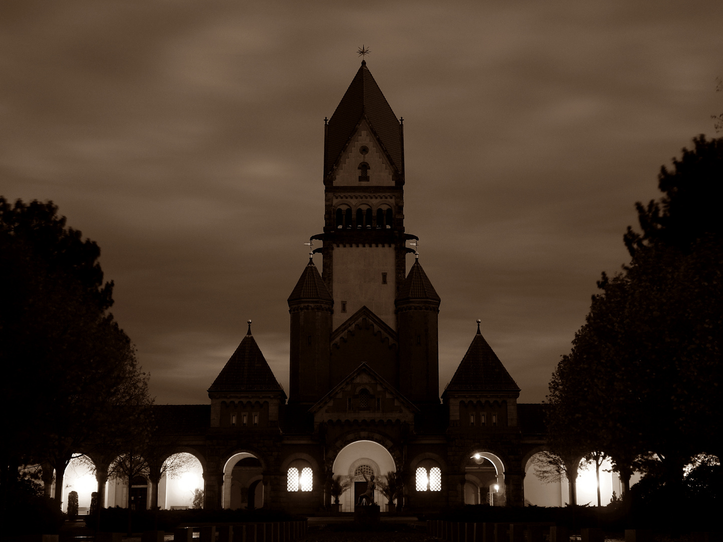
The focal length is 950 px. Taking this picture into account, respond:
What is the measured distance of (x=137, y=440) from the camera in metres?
51.0

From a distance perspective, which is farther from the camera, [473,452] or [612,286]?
[473,452]

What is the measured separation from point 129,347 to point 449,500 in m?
35.2

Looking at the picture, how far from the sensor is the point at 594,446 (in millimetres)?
43868

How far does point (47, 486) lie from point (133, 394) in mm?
8930

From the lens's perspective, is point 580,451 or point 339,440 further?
point 339,440

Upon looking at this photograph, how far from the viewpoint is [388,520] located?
66.2m

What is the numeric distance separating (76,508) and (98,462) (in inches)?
665

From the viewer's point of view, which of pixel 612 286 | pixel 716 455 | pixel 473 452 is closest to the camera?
pixel 716 455

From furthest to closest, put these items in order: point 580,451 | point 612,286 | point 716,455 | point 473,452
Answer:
point 473,452
point 580,451
point 612,286
point 716,455

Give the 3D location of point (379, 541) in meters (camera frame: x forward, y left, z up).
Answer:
(42.21, -0.82, -11.97)

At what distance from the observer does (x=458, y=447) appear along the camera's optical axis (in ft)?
261

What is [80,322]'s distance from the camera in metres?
40.4

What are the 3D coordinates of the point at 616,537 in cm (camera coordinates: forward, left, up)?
(3993, -1073, -1122)

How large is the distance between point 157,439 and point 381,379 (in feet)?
61.6

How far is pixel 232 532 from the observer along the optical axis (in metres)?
27.0

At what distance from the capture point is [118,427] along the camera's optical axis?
4583cm

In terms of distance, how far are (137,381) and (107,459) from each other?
15.7ft

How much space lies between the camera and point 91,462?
77.4 meters

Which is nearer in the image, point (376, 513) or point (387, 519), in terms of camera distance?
point (376, 513)

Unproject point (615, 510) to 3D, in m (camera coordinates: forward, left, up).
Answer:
(42.88, -11.48, -10.84)

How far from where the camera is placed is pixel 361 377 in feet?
261

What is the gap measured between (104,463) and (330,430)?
27276 mm
